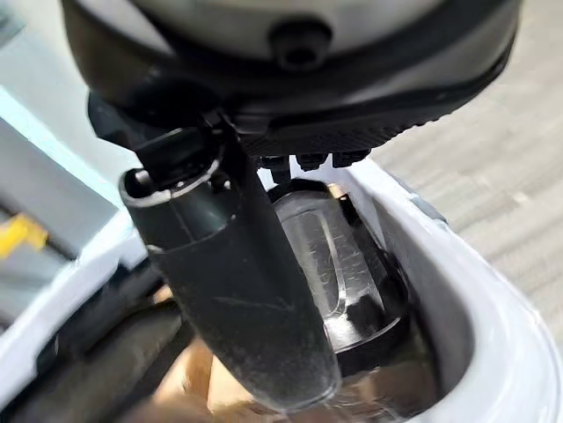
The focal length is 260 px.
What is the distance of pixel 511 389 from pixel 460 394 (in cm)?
1.7

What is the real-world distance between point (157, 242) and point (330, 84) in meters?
0.047

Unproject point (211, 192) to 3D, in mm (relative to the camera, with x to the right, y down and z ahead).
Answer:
(-14, -5, 54)

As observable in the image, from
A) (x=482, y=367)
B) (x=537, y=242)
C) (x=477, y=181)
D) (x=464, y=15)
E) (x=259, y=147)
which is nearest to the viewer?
(x=464, y=15)

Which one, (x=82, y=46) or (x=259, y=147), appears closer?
(x=82, y=46)

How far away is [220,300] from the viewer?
62mm

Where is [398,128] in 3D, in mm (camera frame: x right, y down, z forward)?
(29, -22, 63)

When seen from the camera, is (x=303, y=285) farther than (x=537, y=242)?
No

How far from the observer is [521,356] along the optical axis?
98mm

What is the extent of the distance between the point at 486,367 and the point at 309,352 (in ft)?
0.252

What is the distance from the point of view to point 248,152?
71 mm

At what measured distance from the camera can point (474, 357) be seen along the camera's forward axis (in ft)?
0.344

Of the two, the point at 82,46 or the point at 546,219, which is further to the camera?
the point at 546,219

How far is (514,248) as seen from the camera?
61.0 centimetres

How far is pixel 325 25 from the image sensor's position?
0.138ft

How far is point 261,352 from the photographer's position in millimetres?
70

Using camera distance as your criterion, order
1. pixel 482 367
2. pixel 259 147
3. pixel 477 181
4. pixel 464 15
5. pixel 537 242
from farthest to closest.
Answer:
1. pixel 477 181
2. pixel 537 242
3. pixel 482 367
4. pixel 259 147
5. pixel 464 15

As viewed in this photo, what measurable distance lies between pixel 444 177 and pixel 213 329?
3.402 feet

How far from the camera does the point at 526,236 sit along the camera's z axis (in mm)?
614

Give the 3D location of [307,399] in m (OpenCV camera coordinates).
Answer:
(0.008, 0.053, 0.078)

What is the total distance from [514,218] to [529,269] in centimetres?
16.1

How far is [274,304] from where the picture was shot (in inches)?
2.54

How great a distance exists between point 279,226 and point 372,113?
3.4cm
